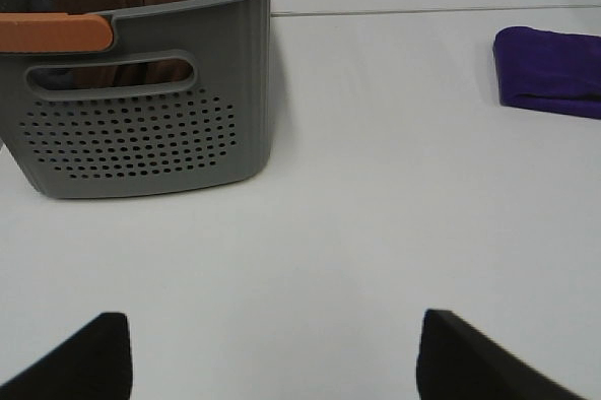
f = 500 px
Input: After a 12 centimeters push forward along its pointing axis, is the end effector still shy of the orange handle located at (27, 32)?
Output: yep
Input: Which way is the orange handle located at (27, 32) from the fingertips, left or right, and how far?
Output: left 15.4 centimeters
